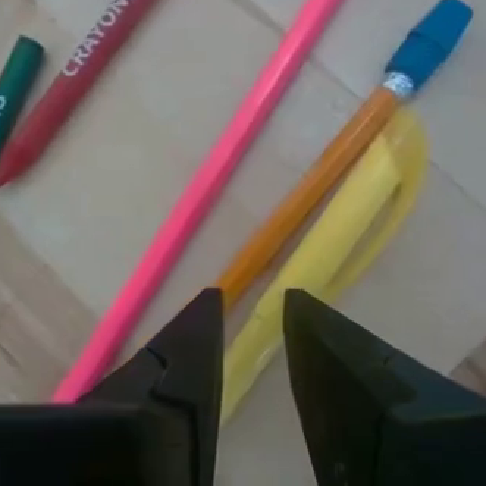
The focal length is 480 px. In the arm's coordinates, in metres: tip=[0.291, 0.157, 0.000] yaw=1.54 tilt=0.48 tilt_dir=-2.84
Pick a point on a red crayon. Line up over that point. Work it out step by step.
Red crayon: at (90, 53)
Where the gripper would land: (257, 303)
Error right in the image ≈ -0.048 m
Error up in the image ≈ 0.071 m
Image right, in the arm's axes = (cos(yaw), sin(yaw)) = (cos(1.54), sin(1.54)) = (0.031, 1.000)
Image up, in the arm's axes = (-sin(yaw), cos(yaw)) = (-1.000, 0.031)
Move = error right × image right + error up × image up = -0.048 × (0.031, 1.000) + 0.071 × (-1.000, 0.031) = (-0.072, -0.046) m
Goal = tip + move = (0.291, 0.157) + (-0.072, -0.046) = (0.219, 0.111) m
Distance to move = √((-0.072)² + (-0.046)²) = 0.085 m
Lined up already (within 0.02 m)? 0.085 ≥ 0.02, so no
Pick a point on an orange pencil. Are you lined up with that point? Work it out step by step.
Orange pencil: at (317, 185)
Where the gripper would land: (257, 303)
Error right in the image ≈ 0.015 m
Error up in the image ≈ 0.029 m
Image right, in the arm's axes = (cos(yaw), sin(yaw)) = (cos(1.54), sin(1.54)) = (0.031, 1.000)
Image up, in the arm's axes = (-sin(yaw), cos(yaw)) = (-1.000, 0.031)
Move = error right × image right + error up × image up = 0.015 × (0.031, 1.000) + 0.029 × (-1.000, 0.031) = (-0.029, 0.016) m
Goal = tip + move = (0.291, 0.157) + (-0.029, 0.016) = (0.262, 0.173) m
Distance to move = √((-0.029)² + 0.016²) = 0.033 m
Lined up (within 0.02 m)? 0.033 ≥ 0.02, so no
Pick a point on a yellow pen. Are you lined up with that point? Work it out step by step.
Yellow pen: at (356, 229)
Where the gripper would land: (257, 303)
Error right in the image ≈ 0.024 m
Error up in the image ≈ 0.018 m
Image right, in the arm's axes = (cos(yaw), sin(yaw)) = (cos(1.54), sin(1.54)) = (0.031, 1.000)
Image up, in the arm's axes = (-sin(yaw), cos(yaw)) = (-1.000, 0.031)
Move = error right × image right + error up × image up = 0.024 × (0.031, 1.000) + 0.018 × (-1.000, 0.031) = (-0.017, 0.025) m
Goal = tip + move = (0.291, 0.157) + (-0.017, 0.025) = (0.274, 0.182) m
Distance to move = √((-0.017)² + 0.025²) = 0.030 m
Lined up (within 0.02 m)? 0.030 ≥ 0.02, so no
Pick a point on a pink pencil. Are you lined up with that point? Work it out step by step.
Pink pencil: at (220, 162)
Where the gripper would land: (257, 303)
Error right in the image ≈ -0.010 m
Error up in the image ≈ 0.037 m
Image right, in the arm's axes = (cos(yaw), sin(yaw)) = (cos(1.54), sin(1.54)) = (0.031, 1.000)
Image up, in the arm's axes = (-sin(yaw), cos(yaw)) = (-1.000, 0.031)
Move = error right × image right + error up × image up = -0.010 × (0.031, 1.000) + 0.037 × (-1.000, 0.031) = (-0.037, -0.009) m
Goal = tip + move = (0.291, 0.157) + (-0.037, -0.009) = (0.254, 0.148) m
Distance to move = √((-0.037)² + (-0.009)²) = 0.038 m
Lined up (within 0.02 m)? 0.038 ≥ 0.02, so no
